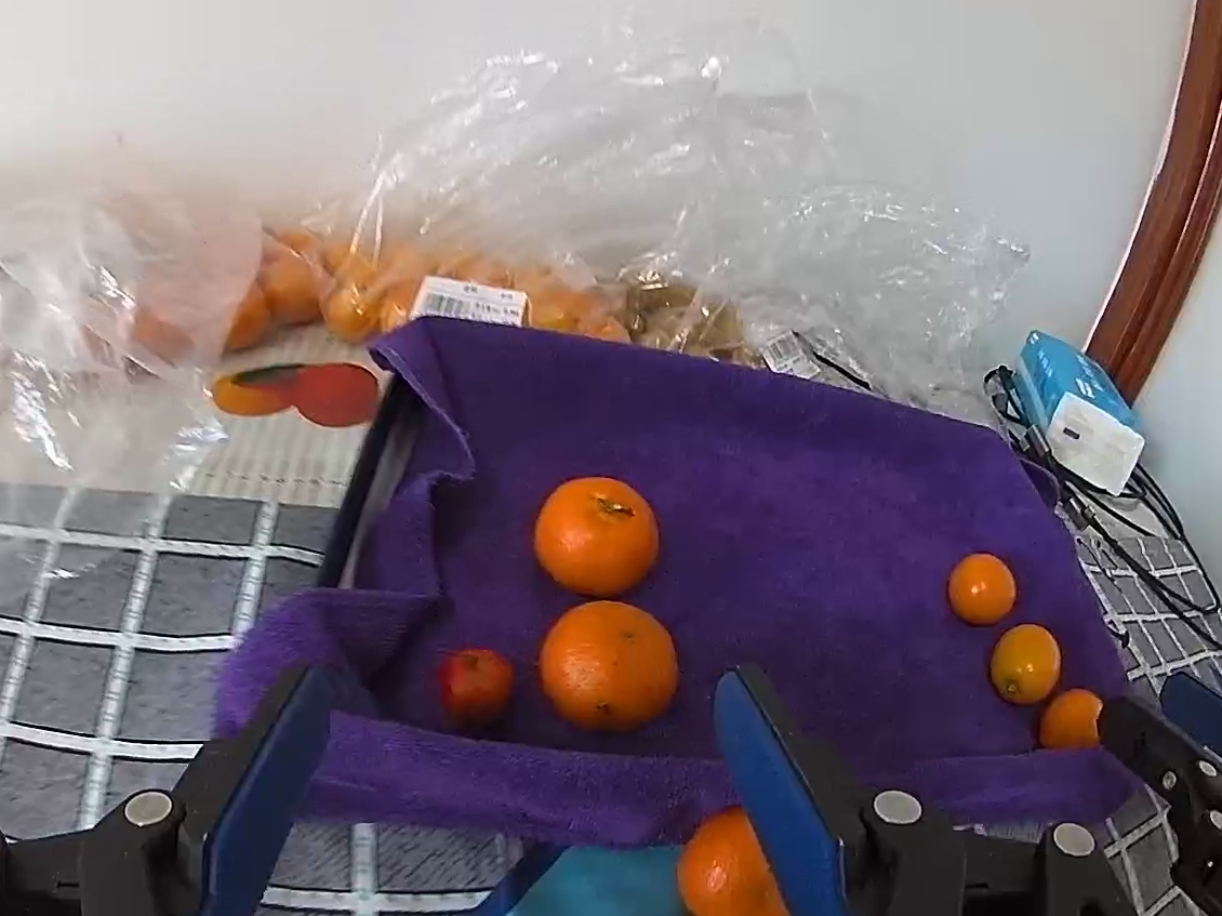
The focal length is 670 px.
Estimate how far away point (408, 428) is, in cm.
25.5
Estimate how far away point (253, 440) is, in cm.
28.0
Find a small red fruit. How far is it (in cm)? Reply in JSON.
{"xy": [474, 681], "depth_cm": 18.4}
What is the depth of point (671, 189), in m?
0.36
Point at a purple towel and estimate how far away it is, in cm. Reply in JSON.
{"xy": [804, 487], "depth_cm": 29.9}
